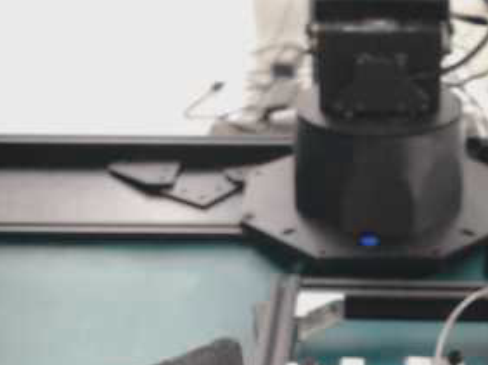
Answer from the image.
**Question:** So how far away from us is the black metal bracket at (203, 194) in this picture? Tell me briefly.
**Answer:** Roughly 0.872 meters from the viewpoint.

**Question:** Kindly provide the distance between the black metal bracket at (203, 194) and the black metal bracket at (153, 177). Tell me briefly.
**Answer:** Approximately 0.054 meters.

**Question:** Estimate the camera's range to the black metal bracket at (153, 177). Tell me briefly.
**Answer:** It's roughly 0.897 meters from the lens.

